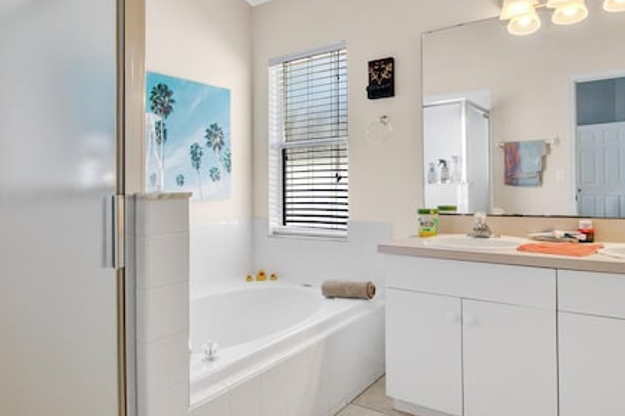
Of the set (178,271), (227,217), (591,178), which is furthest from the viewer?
(227,217)

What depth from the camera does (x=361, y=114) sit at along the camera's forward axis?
9.66 feet

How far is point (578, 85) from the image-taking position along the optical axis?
215 cm

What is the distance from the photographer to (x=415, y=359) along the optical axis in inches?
81.6

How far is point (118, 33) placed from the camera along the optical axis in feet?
3.87

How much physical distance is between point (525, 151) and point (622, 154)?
0.42m

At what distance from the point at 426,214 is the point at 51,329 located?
75.8 inches

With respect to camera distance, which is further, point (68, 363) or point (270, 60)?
point (270, 60)

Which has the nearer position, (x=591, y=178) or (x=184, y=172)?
(x=591, y=178)

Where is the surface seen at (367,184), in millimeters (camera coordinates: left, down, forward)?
(-363, -159, 2936)

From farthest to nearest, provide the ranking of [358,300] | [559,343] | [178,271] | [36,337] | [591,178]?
[358,300] > [591,178] > [559,343] > [178,271] > [36,337]

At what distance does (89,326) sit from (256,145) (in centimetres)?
242

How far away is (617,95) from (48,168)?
232 cm

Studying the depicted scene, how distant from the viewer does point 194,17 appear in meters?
2.96

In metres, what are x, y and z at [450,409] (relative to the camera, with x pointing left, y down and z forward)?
(-0.61, 0.89, 1.99)

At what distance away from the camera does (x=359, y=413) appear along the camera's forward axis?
2.20 m

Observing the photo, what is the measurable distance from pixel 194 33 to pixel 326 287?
1.89 meters

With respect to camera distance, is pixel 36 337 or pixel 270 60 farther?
pixel 270 60

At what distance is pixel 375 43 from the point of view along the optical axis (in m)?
2.85

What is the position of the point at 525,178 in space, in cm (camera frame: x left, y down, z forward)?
(-112, -16, 232)

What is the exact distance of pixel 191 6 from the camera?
9.64 feet

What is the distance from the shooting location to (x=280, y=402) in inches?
72.2

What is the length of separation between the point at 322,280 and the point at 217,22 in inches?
78.1
